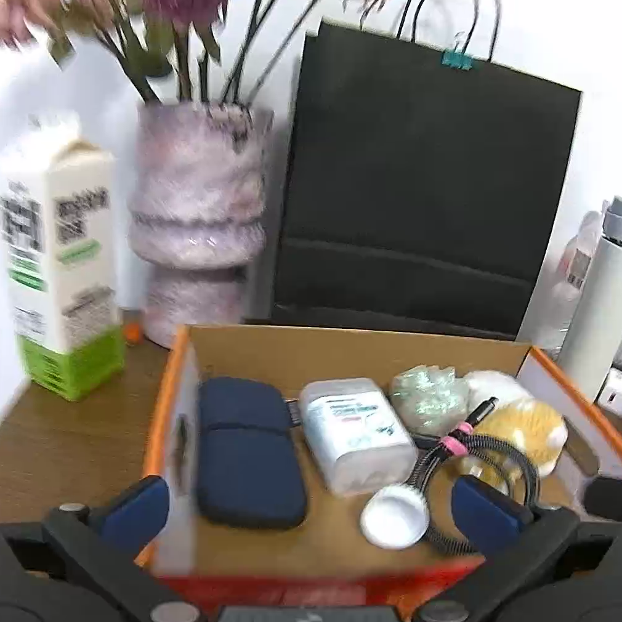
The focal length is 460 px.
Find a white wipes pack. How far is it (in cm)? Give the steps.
Position in the image: (354, 432)
Endpoints: (312, 453), (395, 413)
Span in the image = sqrt((395 - 312)^2 + (453 - 413)^2) = 92 px
True span ≈ 6.7 cm
Distance from the camera = focal length * true span / span in the image = 460 * 6.7 / 92 = 33.5 cm
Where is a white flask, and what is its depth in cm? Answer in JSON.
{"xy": [606, 300], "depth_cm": 39.3}
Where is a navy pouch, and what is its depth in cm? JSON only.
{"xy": [249, 454], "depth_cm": 29.2}
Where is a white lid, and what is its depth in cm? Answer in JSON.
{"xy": [394, 518], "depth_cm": 27.7}
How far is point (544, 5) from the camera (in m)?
0.34
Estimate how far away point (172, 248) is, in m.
0.37
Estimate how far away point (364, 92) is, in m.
0.33
